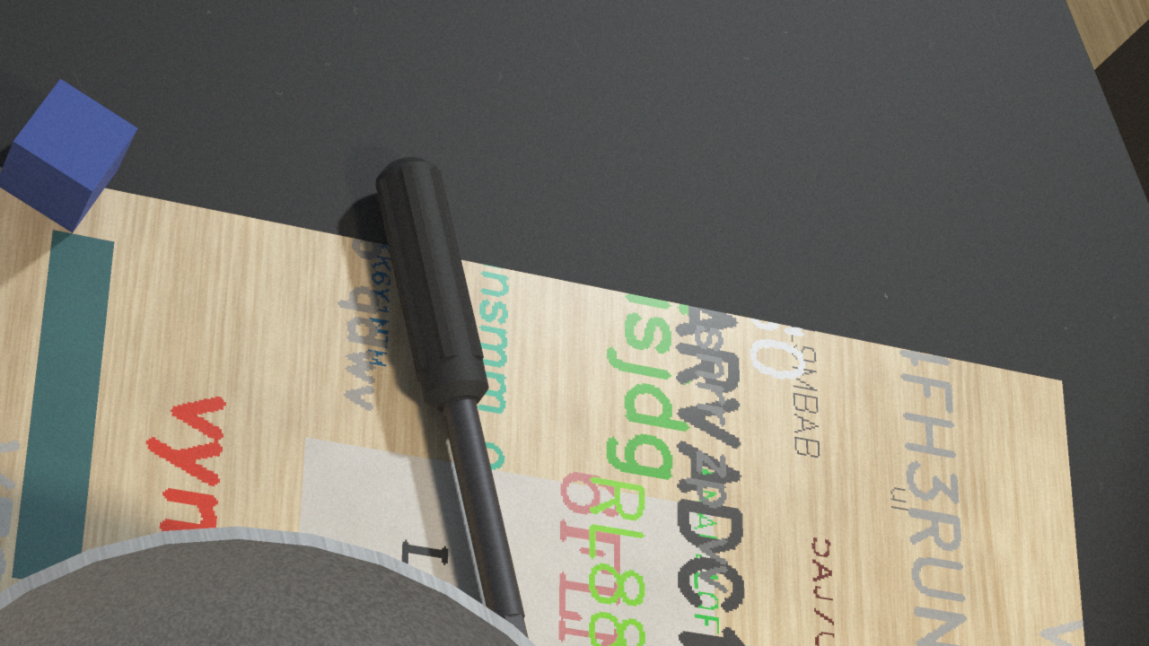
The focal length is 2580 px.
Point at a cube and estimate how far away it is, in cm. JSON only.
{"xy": [65, 155], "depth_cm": 65.2}
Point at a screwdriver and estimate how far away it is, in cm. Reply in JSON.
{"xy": [448, 357], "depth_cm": 67.6}
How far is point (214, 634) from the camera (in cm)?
59.5
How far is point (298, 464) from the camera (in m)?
0.67
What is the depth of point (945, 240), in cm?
78.2
